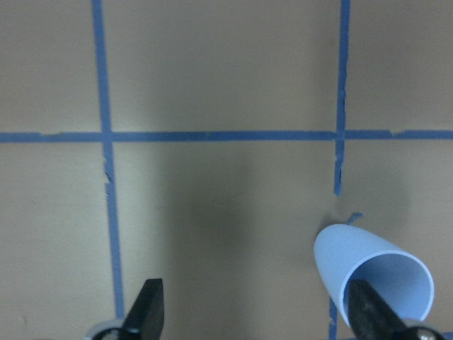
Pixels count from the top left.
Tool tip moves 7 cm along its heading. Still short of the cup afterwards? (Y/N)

Y

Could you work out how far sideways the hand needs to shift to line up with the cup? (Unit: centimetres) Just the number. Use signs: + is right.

9.0

